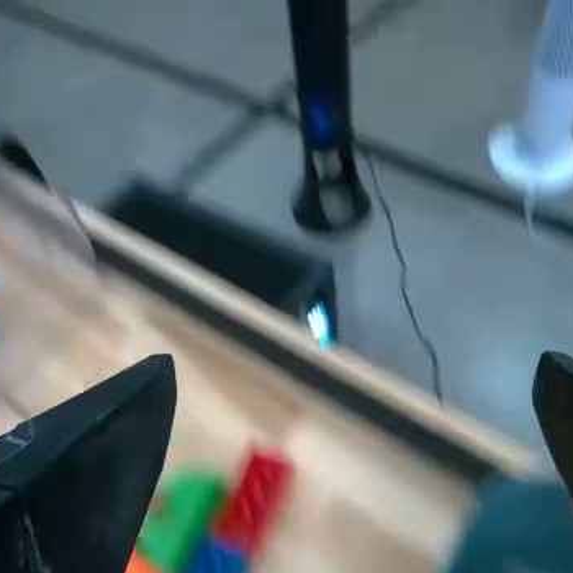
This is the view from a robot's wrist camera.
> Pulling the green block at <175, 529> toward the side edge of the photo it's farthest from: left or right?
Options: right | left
right
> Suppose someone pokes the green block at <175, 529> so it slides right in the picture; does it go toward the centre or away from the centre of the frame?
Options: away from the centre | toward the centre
toward the centre
